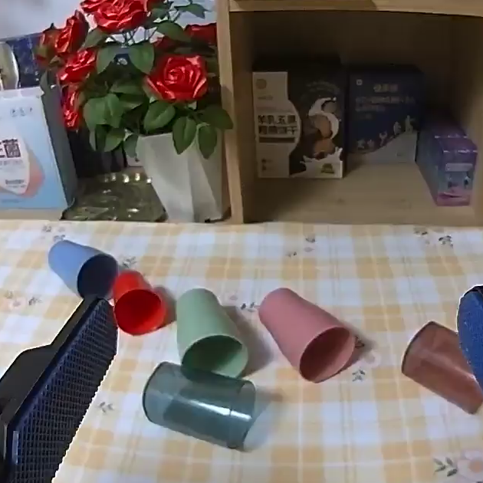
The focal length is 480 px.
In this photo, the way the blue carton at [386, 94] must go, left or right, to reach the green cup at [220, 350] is left.
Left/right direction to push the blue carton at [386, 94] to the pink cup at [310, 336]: left.
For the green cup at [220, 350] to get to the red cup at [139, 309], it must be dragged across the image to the left.
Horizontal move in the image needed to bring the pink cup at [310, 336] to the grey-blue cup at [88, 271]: left.
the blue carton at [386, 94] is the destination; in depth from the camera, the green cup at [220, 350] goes farther
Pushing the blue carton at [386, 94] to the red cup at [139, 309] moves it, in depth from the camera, closer
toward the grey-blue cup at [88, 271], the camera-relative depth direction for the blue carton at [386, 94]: closer
